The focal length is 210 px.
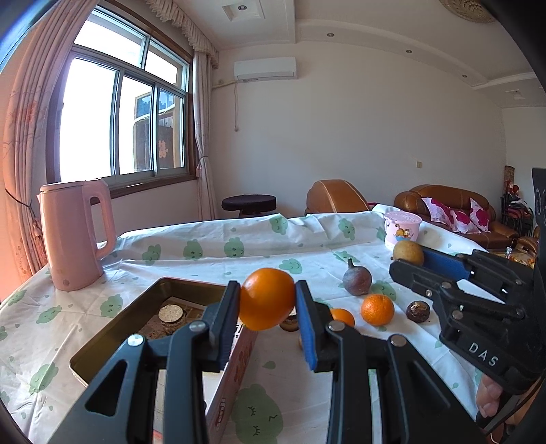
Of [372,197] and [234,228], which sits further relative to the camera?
[372,197]

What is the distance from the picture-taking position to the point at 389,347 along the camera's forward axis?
6.1 cm

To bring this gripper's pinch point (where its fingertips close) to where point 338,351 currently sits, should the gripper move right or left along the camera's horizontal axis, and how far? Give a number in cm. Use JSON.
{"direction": "right", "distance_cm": 2.7}

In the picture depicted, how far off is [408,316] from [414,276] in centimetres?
17.2

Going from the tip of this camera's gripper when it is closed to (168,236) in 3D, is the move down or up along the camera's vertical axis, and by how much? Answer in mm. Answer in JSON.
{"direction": "up", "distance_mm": 28}

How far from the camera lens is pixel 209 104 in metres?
2.120

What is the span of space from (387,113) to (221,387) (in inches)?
120.47

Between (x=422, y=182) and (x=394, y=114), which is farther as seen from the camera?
(x=422, y=182)

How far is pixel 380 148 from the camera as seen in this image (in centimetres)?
224.7

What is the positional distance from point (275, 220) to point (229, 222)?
0.114 meters

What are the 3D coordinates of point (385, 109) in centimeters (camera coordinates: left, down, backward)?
(-156.3, -164.1, -206.7)

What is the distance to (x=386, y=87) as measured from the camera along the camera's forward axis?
1.958 m

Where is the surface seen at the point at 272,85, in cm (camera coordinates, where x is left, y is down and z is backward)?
(-6.5, -188.1, -217.3)

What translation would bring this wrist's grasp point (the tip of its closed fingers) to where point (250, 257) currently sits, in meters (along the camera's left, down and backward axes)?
(0.036, 0.015, -0.316)

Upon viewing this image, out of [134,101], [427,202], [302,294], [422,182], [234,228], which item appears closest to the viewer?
[302,294]

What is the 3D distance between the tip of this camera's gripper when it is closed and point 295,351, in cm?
12.6

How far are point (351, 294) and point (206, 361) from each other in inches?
11.32

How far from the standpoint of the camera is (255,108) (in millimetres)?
2294

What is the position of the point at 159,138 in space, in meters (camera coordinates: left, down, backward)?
(1.066, -0.943, -1.720)

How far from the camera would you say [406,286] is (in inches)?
4.80

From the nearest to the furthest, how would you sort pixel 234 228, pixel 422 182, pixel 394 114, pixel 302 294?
1. pixel 302 294
2. pixel 234 228
3. pixel 394 114
4. pixel 422 182

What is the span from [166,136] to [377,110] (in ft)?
8.450

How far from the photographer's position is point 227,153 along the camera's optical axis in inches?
98.10

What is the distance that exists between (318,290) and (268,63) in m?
2.777

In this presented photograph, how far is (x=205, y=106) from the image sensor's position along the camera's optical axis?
203.7 centimetres

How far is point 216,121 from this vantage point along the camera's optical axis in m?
2.381

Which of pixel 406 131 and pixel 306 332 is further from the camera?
pixel 406 131
